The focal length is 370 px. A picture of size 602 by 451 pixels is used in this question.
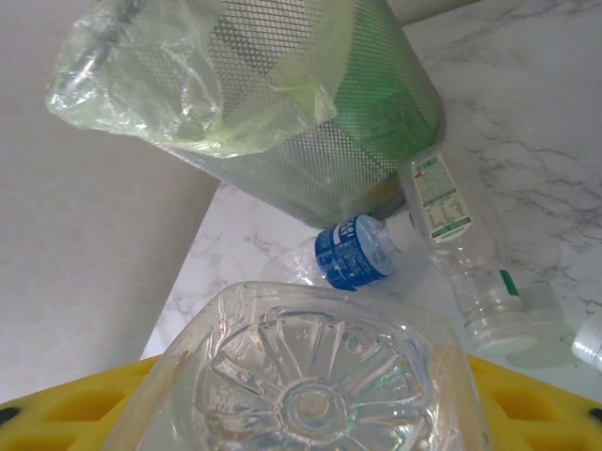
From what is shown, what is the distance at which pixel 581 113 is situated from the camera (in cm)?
29.1

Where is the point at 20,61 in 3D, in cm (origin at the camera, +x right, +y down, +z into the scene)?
(-38.8, -23.2, 50.8)

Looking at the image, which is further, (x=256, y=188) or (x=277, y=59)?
(x=256, y=188)

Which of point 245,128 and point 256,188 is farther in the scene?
point 256,188

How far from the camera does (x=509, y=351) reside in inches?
9.41

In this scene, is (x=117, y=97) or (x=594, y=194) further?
(x=594, y=194)

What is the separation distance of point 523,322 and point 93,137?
617 mm

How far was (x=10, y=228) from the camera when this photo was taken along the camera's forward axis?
51.8 centimetres

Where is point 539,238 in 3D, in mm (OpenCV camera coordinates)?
(179, 7, 275)

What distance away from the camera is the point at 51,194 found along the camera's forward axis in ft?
1.79

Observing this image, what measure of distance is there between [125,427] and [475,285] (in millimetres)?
239

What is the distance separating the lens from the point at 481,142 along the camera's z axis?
0.34m

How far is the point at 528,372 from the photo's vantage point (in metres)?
0.25

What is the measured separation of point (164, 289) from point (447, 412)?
0.68 metres

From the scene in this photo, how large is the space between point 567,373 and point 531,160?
0.17 meters

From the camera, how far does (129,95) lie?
8.67 inches

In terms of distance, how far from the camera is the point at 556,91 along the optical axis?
1.020ft

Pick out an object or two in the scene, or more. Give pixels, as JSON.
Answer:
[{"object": "clear plastic bottle", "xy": [310, 376]}]
